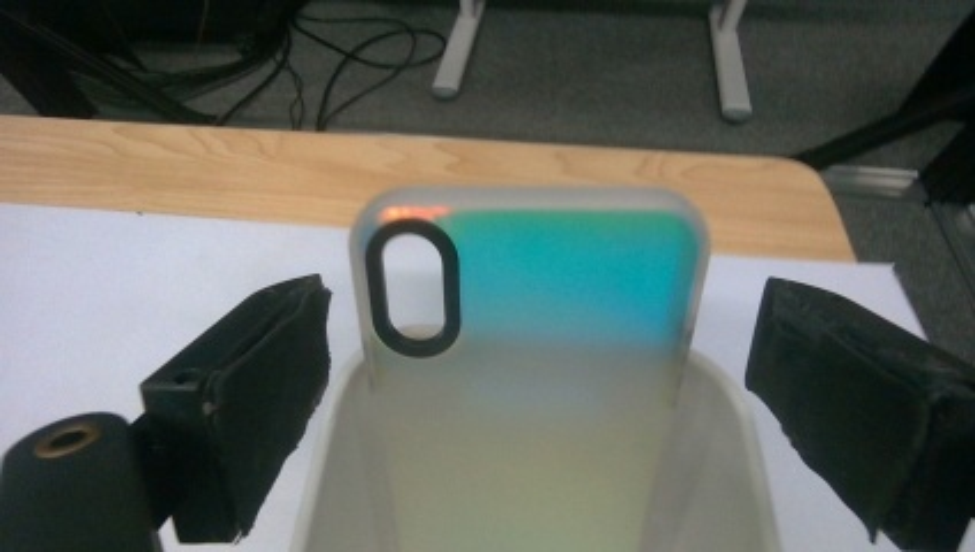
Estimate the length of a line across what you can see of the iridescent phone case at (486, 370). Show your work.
True size ≈ 7.3 cm
Opposite edges: (366, 370), (679, 370)
Size in the image = 679 - 366 = 313 px
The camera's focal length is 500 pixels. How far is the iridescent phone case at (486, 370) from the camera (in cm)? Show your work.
Distance = focal length × true size / size in the image = 500 × 7.3 / 313 = 11.7 cm
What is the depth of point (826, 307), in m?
0.08
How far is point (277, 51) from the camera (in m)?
1.47
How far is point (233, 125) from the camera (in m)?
1.29
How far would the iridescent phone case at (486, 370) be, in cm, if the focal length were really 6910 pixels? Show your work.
Distance = focal length × true size / size in the image = 6910 × 7.3 / 313 = 161.2 cm
